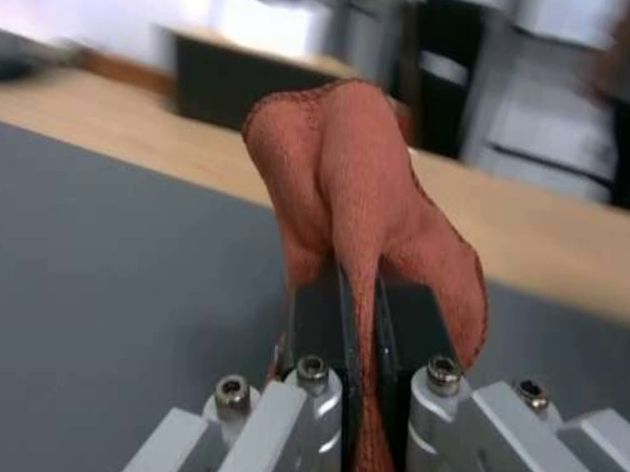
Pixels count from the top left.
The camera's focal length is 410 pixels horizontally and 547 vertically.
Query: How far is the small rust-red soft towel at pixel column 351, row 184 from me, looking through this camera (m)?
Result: 0.136 m
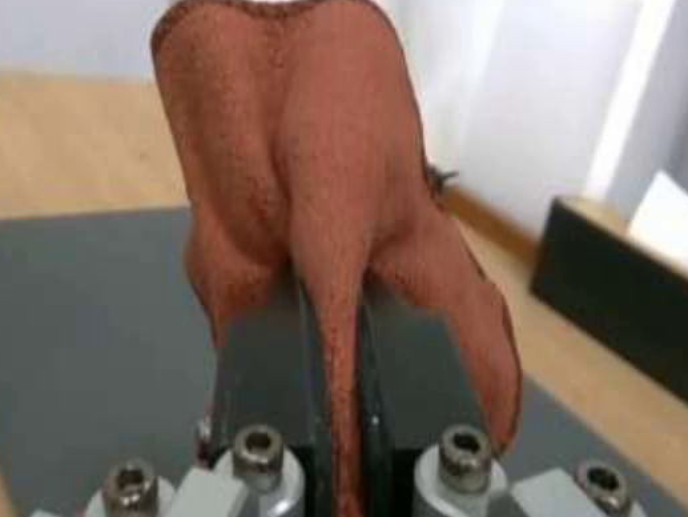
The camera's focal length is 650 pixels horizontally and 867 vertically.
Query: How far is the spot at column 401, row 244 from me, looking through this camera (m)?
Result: 0.155 m
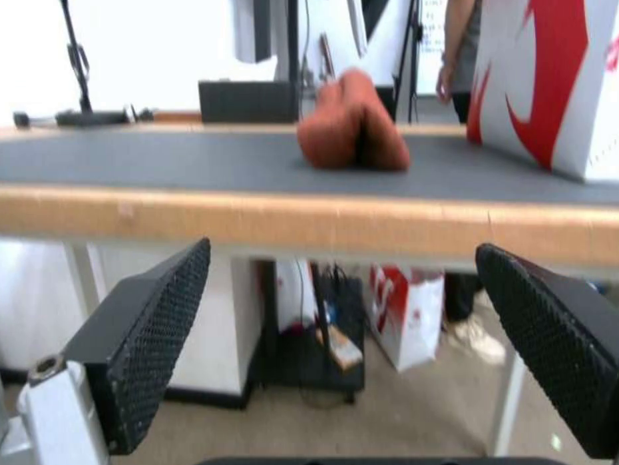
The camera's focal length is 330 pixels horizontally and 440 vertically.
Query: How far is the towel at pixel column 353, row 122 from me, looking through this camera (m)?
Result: 0.333 m
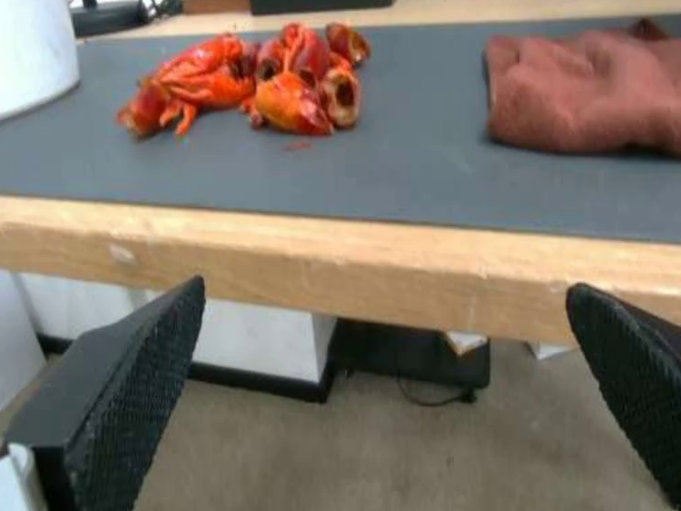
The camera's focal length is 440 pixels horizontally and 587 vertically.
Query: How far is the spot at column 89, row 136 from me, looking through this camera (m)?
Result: 0.319 m
